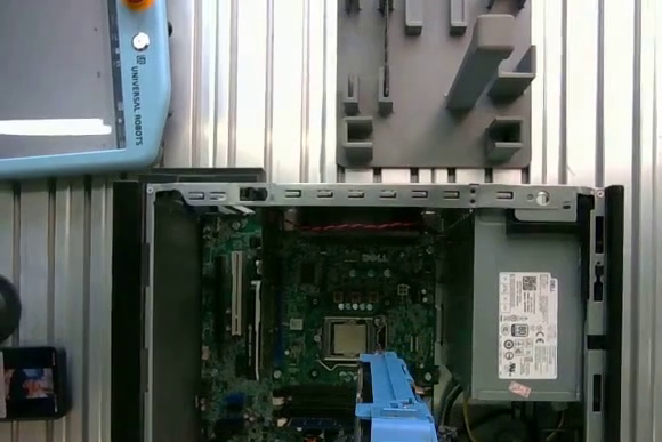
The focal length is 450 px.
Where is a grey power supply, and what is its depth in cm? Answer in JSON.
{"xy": [525, 321], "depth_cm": 32.7}
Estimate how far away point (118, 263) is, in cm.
31.6
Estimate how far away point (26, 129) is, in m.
0.464
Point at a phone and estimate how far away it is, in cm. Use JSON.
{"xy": [29, 383], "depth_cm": 47.9}
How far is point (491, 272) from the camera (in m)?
0.328
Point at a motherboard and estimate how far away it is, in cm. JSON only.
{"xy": [344, 310], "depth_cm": 46.9}
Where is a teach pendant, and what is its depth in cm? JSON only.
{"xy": [69, 80], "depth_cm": 45.9}
